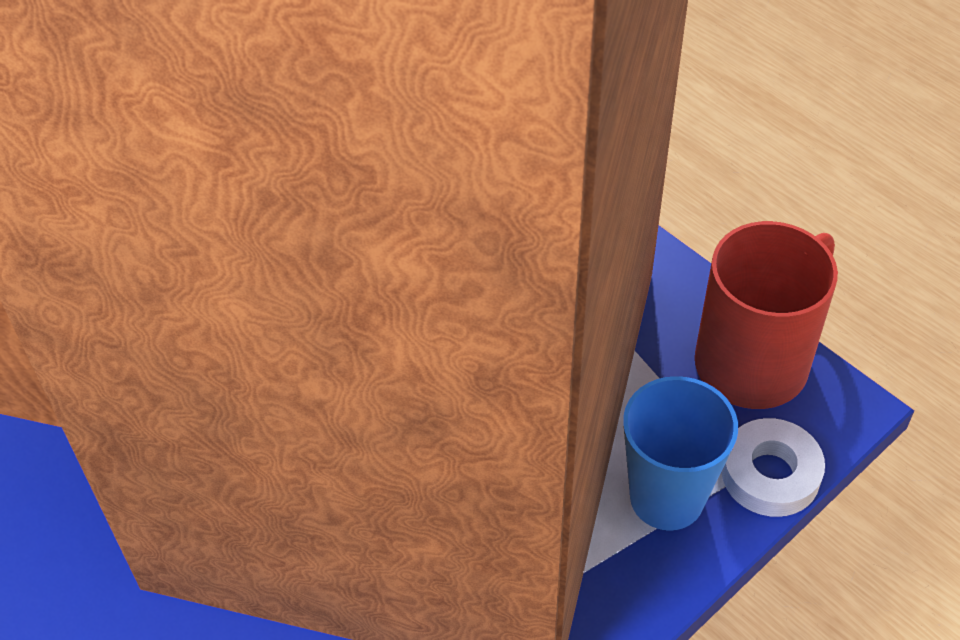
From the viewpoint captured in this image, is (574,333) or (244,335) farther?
(244,335)

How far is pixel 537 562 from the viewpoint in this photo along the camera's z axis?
0.732 m

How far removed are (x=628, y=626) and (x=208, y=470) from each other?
1.022 feet

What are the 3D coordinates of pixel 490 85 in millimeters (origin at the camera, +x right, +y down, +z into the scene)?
(4, -81, 464)

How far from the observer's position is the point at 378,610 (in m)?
0.836

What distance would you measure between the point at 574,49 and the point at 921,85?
1778mm

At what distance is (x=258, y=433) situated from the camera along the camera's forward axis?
0.698m

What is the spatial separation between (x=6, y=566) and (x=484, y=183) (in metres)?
0.577

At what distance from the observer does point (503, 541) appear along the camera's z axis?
2.371ft

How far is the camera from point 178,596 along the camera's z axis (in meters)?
0.901

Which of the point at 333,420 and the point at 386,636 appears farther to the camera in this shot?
the point at 386,636

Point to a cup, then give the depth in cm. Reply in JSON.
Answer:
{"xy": [677, 439], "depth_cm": 93.2}

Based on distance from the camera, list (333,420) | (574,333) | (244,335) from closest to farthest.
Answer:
(574,333)
(244,335)
(333,420)

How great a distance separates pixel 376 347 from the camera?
1.995 ft

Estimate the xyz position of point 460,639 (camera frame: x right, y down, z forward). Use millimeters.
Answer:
(-12, 201, 839)

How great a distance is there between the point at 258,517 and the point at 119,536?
0.125 m

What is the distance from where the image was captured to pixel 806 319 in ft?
2.989

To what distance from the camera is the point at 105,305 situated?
0.638m
